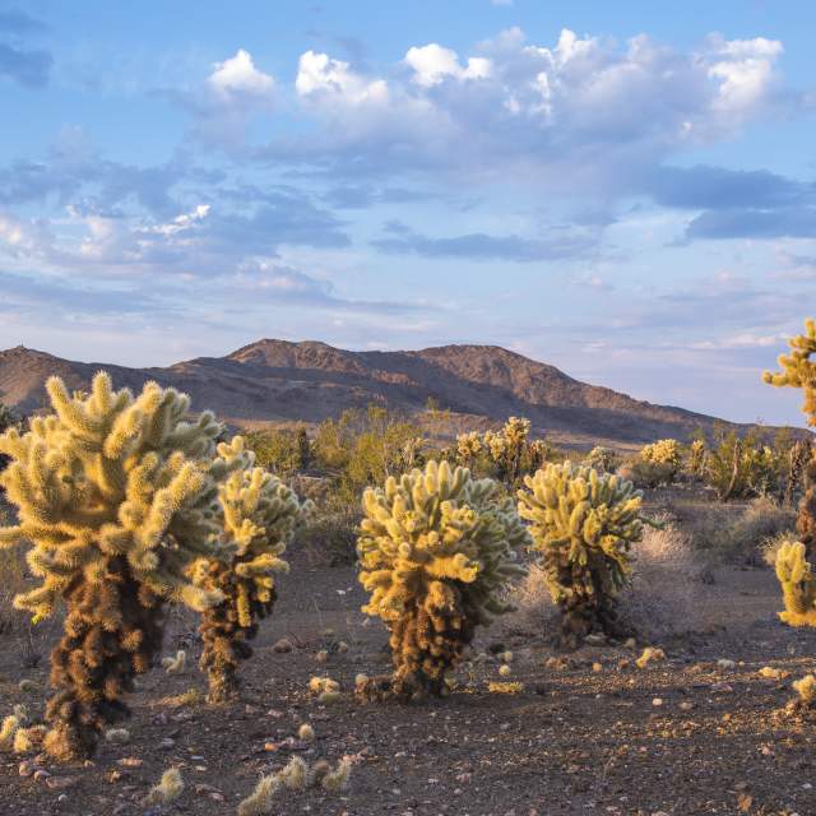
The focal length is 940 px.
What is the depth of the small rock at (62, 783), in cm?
594.5
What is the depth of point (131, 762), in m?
6.383
